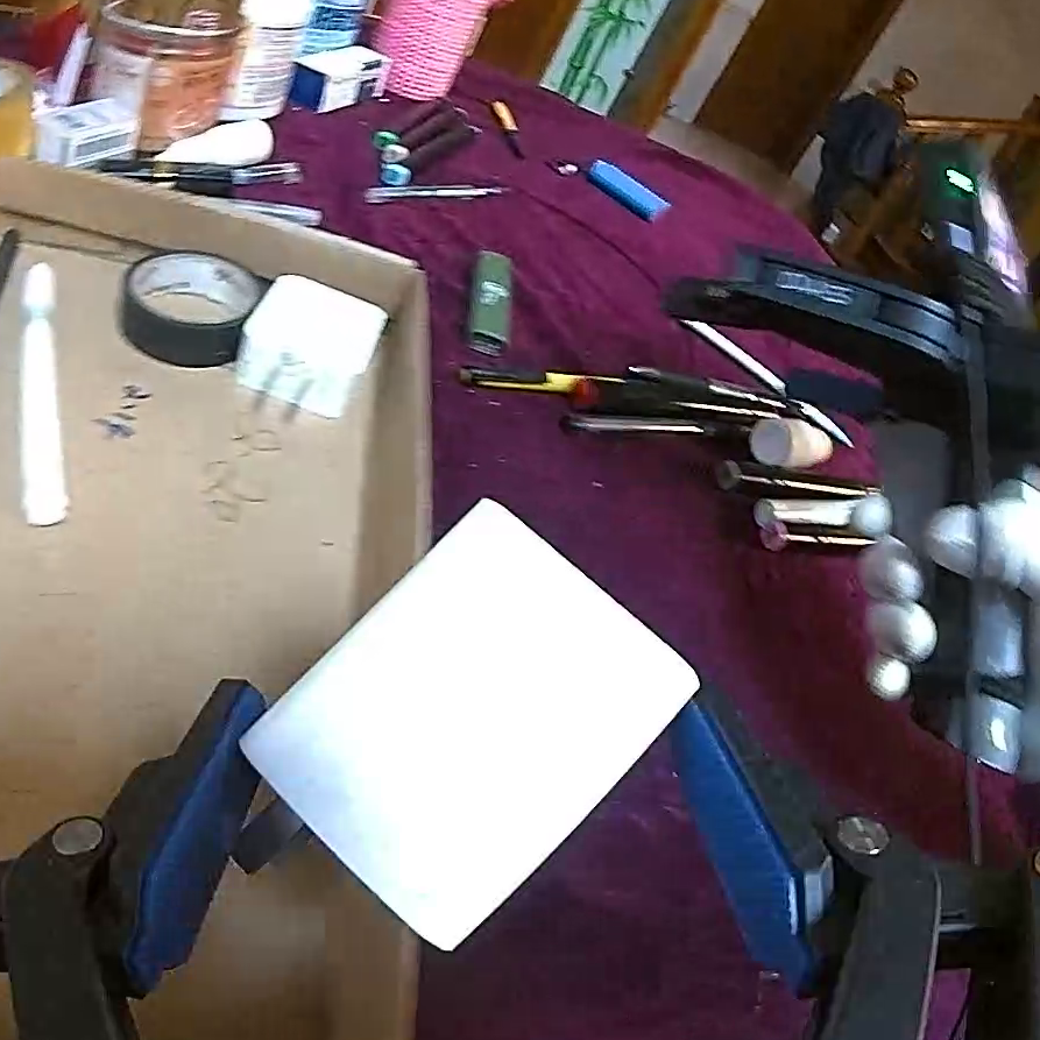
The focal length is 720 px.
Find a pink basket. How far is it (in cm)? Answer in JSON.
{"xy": [444, 13], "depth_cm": 47.4}
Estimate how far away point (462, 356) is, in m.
0.326
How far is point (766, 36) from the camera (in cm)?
385.6
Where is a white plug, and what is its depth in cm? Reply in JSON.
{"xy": [311, 345], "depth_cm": 25.2}
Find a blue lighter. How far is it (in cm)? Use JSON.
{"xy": [627, 185], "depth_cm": 55.2}
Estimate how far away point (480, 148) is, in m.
0.518
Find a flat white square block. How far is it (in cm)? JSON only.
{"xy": [474, 706], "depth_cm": 11.2}
